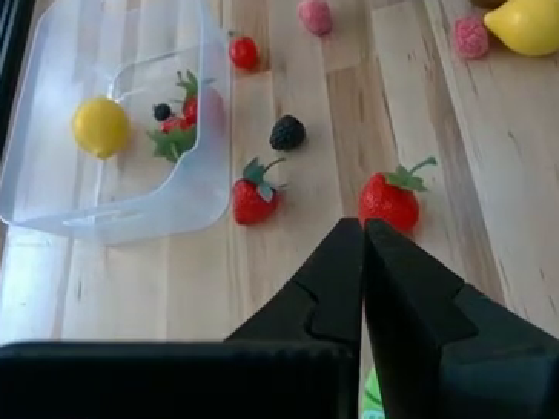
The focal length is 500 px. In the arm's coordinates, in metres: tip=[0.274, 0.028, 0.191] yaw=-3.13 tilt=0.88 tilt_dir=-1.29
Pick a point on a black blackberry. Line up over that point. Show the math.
Black blackberry: pixel (287, 135)
Where the gripper would land: (454, 349)
Offset right in the image ≈ -0.095 m
Offset up in the image ≈ 0.143 m
Image right, in the arm's axes = (cos(yaw), sin(yaw)) = (cos(-3.13), sin(-3.13)) = (-1.000, -0.012)
Image up, in the arm's axes = (-sin(yaw), cos(yaw)) = (0.012, -1.000)
Move = offset right * image right + offset up * image up = -0.095 * (-1.000, -0.012) + 0.143 * (0.012, -1.000) = (0.097, -0.142) m
Goal = tip + move = (0.274, 0.028) + (0.097, -0.142) = (0.371, -0.114) m
Distance to move = sqrt(0.097^2 + (-0.142)^2) = 0.172 m
Lined up to begin with (within 0.02 m)? 0.172 >= 0.02, so no
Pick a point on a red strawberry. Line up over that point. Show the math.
Red strawberry: pixel (254, 192)
Where the gripper would land: (454, 349)
Offset right in the image ≈ -0.118 m
Offset up in the image ≈ 0.102 m
Image right, in the arm's axes = (cos(yaw), sin(yaw)) = (cos(-3.13), sin(-3.13)) = (-1.000, -0.012)
Image up, in the arm's axes = (-sin(yaw), cos(yaw)) = (0.012, -1.000)
Move = offset right * image right + offset up * image up = -0.118 * (-1.000, -0.012) + 0.102 * (0.012, -1.000) = (0.119, -0.101) m
Goal = tip + move = (0.274, 0.028) + (0.119, -0.101) = (0.393, -0.073) m
Distance to move = sqrt(0.119^2 + (-0.101)^2) = 0.156 m
Lined up to begin with (within 0.02 m)? 0.156 >= 0.02, so no
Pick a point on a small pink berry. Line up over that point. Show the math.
Small pink berry: pixel (312, 8)
Where the gripper would land: (454, 349)
Offset right in the image ≈ -0.075 m
Offset up in the image ≈ 0.251 m
Image right, in the arm's axes = (cos(yaw), sin(yaw)) = (cos(-3.13), sin(-3.13)) = (-1.000, -0.012)
Image up, in the arm's axes = (-sin(yaw), cos(yaw)) = (0.012, -1.000)
Move = offset right * image right + offset up * image up = -0.075 * (-1.000, -0.012) + 0.251 * (0.012, -1.000) = (0.078, -0.250) m
Goal = tip + move = (0.274, 0.028) + (0.078, -0.250) = (0.352, -0.222) m
Distance to move = sqrt(0.078^2 + (-0.250)^2) = 0.262 m
Lined up to begin with (within 0.02 m)? 0.262 >= 0.02, so no
